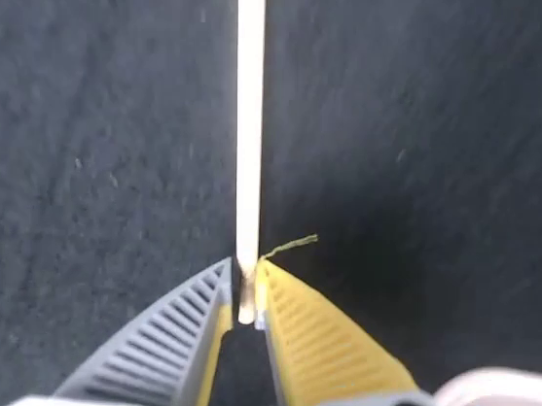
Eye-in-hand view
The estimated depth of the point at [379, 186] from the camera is 11.4 cm.
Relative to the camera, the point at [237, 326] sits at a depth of 12.5 cm.
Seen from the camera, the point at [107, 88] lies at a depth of 10.3 cm.
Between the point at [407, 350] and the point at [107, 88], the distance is 10.9 cm.
